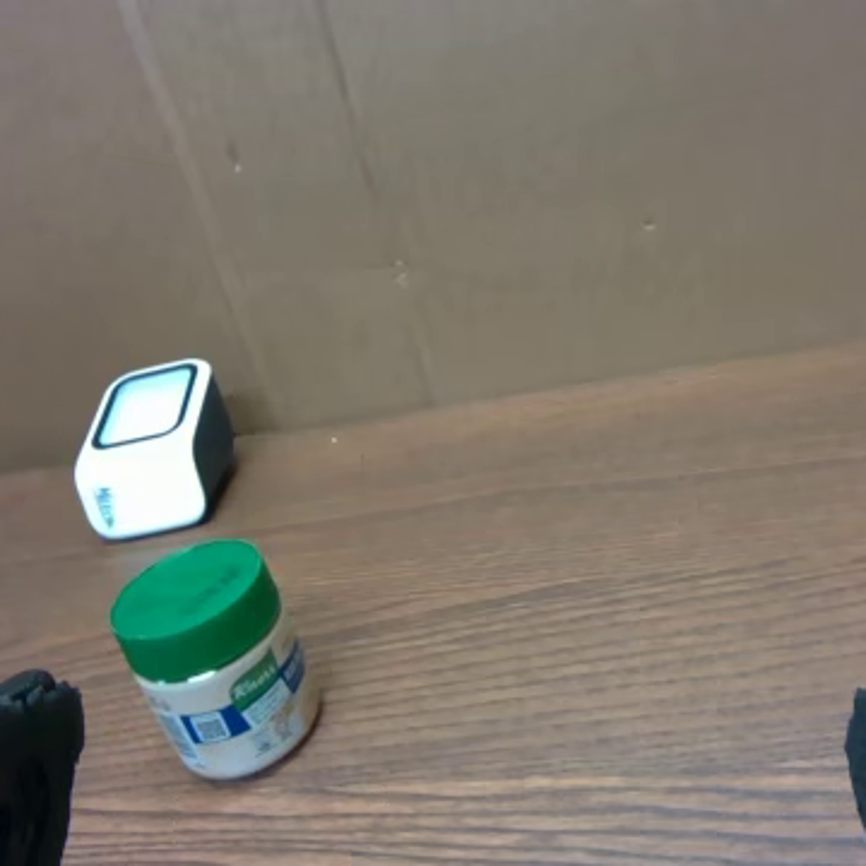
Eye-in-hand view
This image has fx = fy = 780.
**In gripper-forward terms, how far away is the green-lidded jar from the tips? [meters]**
0.171 m

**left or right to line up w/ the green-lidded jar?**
left

